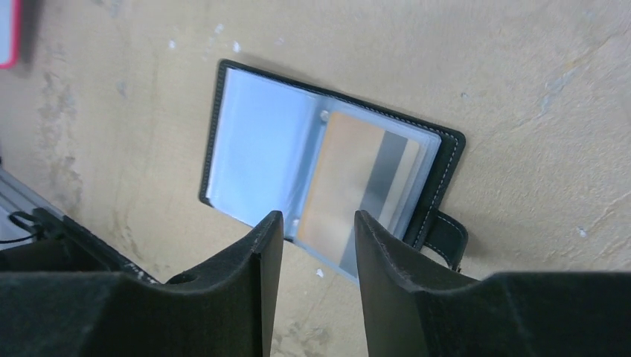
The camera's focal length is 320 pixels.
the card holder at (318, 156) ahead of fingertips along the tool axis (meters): 0.049
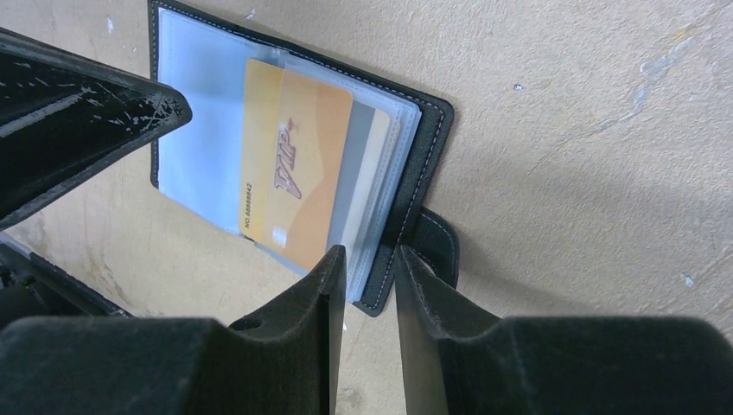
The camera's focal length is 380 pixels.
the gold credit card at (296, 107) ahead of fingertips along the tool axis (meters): 0.049
